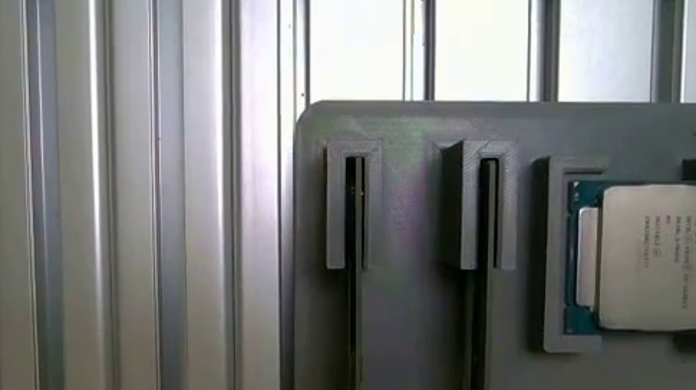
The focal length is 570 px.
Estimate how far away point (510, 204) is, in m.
0.150
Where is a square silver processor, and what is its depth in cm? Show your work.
Pixel: (665, 234)
Edges: (664, 185), (664, 330)
Apparent span = 330 - 185 = 145 px
Real span ≈ 4.2 cm
Depth = focal length × real span / apparent span = 570 × 4.2 / 145 = 16.5 cm
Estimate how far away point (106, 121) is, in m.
0.181
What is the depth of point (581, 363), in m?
0.175
